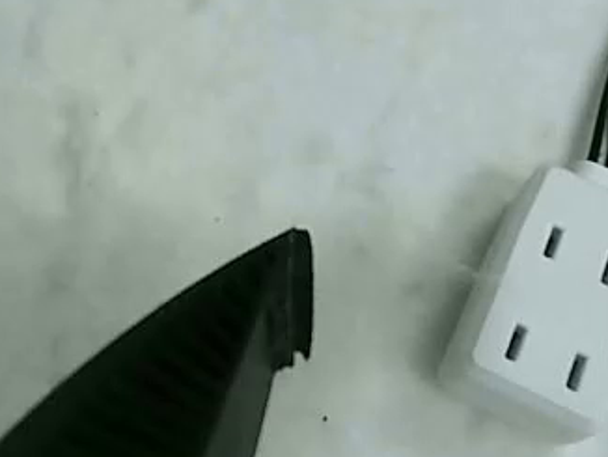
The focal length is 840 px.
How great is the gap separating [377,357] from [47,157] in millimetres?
86

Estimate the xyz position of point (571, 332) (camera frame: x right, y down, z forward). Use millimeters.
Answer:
(50, 19, 158)

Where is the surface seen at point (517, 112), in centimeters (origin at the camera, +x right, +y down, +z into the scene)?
(4.9, -2.6, 19.1)

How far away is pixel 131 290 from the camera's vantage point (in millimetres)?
184

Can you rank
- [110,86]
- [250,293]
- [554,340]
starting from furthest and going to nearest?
[110,86] > [554,340] > [250,293]

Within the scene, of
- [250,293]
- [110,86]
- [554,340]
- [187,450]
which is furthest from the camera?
[110,86]

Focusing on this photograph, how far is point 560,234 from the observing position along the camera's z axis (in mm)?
166

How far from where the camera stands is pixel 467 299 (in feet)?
0.580

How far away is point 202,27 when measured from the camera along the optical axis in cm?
20.1

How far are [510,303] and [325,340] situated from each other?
40 millimetres

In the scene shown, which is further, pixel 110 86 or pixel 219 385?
pixel 110 86

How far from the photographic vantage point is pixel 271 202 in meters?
0.188

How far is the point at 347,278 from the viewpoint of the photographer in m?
0.182

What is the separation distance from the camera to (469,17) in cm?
19.9

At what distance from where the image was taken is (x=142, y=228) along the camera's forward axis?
0.187m

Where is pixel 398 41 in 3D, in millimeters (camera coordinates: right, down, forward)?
(22, -44, 197)

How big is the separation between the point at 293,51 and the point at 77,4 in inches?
2.16

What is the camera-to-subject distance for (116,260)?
0.609ft

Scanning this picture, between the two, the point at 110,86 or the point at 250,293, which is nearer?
the point at 250,293

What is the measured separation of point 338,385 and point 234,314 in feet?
0.217

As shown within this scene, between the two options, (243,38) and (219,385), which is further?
(243,38)

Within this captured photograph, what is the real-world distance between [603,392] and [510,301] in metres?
0.022

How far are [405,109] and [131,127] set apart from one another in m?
0.063
